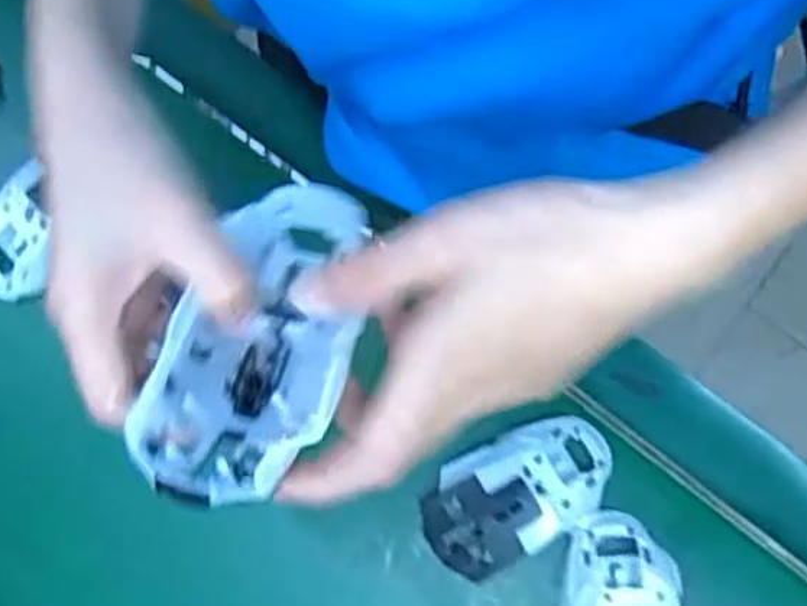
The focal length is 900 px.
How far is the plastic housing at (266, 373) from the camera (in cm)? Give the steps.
Edges: (328, 186), (192, 503)
Actual size ≈ 11.7 cm
Apparent size = √((328 - 192)² + (503 - 186)²) = 345 px
Distance = focal length · actual size / apparent size = 900 · 11.7 / 345 = 30.5 cm
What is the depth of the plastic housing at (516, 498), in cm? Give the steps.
Edges: (426, 540), (609, 447)
Actual size ≈ 11.9 cm
Apparent size = √((609 - 426)² + (540 - 447)²) = 205 px
Distance = focal length · actual size / apparent size = 900 · 11.9 / 205 = 52.2 cm
